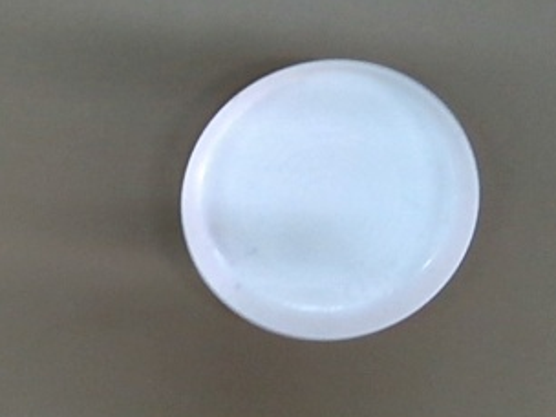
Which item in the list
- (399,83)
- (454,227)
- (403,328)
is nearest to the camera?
(399,83)

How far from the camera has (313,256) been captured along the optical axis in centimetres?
47.1

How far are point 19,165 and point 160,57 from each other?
4.65 inches

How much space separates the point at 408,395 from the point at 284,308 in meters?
0.119

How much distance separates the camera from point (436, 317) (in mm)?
496

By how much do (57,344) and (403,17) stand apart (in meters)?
0.321

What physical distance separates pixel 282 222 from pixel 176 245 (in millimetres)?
74

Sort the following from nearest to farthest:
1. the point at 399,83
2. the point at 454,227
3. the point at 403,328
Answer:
the point at 399,83 < the point at 454,227 < the point at 403,328

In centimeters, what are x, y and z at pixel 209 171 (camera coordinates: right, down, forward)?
(-4.4, -2.3, 44.4)

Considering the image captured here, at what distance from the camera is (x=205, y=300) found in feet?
1.603

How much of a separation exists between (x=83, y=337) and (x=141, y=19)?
0.226m

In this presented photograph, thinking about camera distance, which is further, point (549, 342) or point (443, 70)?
point (549, 342)

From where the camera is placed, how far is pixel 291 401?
51.7 cm

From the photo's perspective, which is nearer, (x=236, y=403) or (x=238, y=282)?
(x=238, y=282)

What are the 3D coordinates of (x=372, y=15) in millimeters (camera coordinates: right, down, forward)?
(55, -114, 429)

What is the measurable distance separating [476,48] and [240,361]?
0.259 meters

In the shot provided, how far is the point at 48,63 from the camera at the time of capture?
0.432 m

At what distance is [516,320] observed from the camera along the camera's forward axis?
49.9cm

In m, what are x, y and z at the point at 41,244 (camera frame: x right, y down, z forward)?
(-0.162, 0.024, 0.472)

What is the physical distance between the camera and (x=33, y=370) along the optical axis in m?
0.504

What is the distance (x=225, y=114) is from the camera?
429 mm

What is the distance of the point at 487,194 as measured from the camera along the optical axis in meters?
0.468

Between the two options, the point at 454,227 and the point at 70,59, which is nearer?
the point at 70,59
